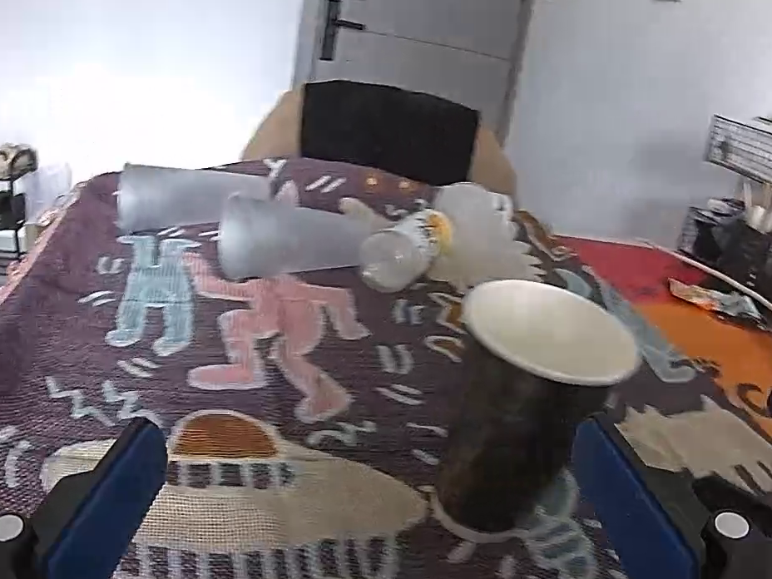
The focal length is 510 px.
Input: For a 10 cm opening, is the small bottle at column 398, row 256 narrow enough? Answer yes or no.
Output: yes
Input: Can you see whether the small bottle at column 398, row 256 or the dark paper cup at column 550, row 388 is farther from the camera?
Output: small bottle
